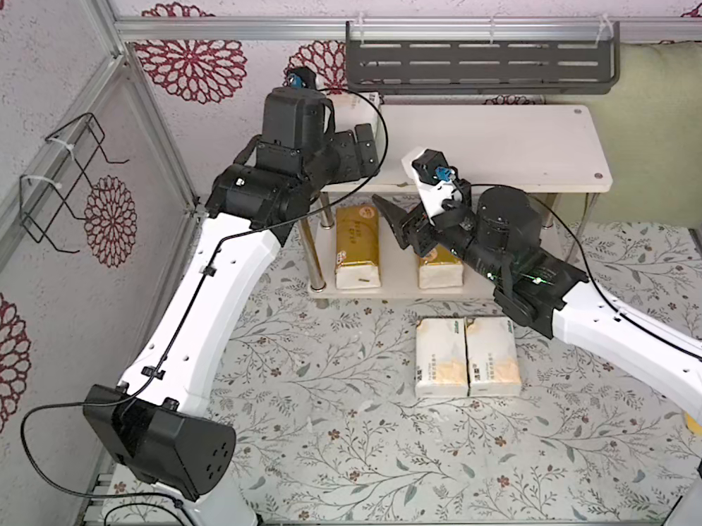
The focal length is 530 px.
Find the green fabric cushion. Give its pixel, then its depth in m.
(660, 132), 1.001 m
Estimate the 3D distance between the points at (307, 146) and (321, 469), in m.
0.552
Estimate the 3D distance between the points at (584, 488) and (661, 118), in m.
0.675
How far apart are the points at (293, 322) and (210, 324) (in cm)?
57.7
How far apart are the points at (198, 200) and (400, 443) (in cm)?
77.3
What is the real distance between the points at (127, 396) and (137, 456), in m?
0.078
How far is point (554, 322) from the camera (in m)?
0.569
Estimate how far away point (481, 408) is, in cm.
91.5
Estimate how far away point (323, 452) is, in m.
0.870
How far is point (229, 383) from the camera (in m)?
0.946
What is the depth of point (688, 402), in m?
0.489
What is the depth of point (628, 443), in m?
0.874
